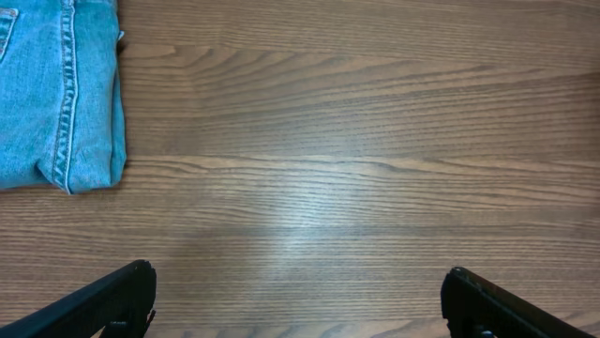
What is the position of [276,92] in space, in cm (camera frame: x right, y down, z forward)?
(-2.7, -8.3, 32.9)

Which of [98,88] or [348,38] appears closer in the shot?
[98,88]

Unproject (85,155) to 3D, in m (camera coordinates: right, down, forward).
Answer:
(-0.175, -0.012, 0.245)

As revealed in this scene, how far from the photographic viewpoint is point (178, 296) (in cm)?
27.5

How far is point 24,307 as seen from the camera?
25.9cm

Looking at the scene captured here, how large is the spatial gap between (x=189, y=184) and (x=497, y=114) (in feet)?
1.162

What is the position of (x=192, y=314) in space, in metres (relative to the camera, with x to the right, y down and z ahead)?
(-0.098, 0.130, 0.273)

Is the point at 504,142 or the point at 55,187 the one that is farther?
the point at 504,142

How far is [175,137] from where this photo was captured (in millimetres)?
306

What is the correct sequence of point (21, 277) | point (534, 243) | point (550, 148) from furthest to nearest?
point (550, 148), point (534, 243), point (21, 277)

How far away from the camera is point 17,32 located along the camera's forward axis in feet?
0.859

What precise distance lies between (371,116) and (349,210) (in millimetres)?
107

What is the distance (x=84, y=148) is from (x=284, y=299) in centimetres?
21.6

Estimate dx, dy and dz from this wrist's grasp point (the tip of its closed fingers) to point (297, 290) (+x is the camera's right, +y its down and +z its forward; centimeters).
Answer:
(-0.2, 8.0, 19.3)

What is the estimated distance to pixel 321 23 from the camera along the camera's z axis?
1.162 ft

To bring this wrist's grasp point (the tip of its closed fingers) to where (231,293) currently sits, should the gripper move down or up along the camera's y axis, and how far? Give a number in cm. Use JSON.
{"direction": "down", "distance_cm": 8.0}

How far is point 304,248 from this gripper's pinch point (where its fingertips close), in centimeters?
20.6

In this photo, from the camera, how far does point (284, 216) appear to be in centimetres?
30.1

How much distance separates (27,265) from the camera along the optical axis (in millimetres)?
266

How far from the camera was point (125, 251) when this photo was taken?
0.278 meters

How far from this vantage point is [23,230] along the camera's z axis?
0.892 ft

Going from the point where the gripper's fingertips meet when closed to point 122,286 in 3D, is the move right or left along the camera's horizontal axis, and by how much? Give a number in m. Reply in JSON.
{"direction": "left", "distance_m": 0.045}

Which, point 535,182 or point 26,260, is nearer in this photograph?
point 26,260

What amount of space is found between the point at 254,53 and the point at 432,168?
232 mm

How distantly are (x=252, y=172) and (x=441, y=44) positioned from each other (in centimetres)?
27.5

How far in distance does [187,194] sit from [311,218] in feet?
0.404

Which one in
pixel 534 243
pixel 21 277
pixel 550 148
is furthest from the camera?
pixel 550 148
